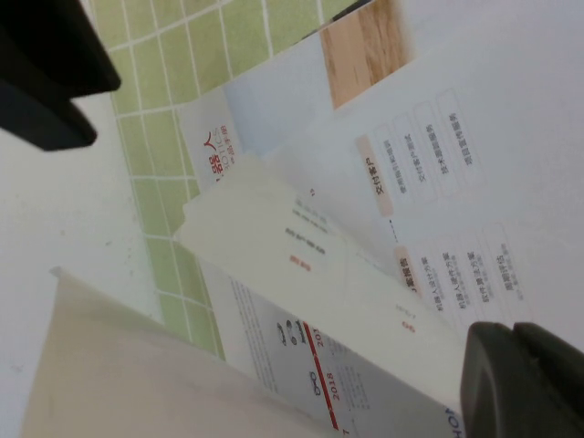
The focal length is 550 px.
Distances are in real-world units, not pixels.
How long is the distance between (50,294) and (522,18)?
383mm

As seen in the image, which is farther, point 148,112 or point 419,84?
point 148,112

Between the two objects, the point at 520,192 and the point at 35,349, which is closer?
the point at 520,192

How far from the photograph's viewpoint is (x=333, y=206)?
0.851 feet

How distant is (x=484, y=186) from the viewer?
19.4 cm

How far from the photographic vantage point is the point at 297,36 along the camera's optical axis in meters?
0.259

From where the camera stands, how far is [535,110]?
173mm

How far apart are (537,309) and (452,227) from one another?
0.135 feet

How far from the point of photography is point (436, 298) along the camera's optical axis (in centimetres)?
22.2

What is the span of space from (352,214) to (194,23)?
161 millimetres

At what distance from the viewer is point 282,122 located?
27.6 cm

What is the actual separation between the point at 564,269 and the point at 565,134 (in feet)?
0.141

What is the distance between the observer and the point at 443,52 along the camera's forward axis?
194 millimetres

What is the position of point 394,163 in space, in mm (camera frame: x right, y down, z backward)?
(43, -25, -224)

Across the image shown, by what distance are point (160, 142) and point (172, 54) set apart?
0.070m

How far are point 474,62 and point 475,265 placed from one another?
0.237 feet

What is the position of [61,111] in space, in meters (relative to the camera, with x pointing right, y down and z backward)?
(-0.063, -0.032, -0.155)

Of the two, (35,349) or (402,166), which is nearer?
(402,166)

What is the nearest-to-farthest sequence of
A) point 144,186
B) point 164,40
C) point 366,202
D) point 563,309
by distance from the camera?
point 563,309 < point 366,202 < point 164,40 < point 144,186

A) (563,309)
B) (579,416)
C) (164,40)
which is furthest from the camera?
(164,40)

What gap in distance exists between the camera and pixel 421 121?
0.684 ft

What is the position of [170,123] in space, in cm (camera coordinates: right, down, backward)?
(-8.2, -7.1, -38.2)

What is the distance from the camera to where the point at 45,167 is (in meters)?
0.423
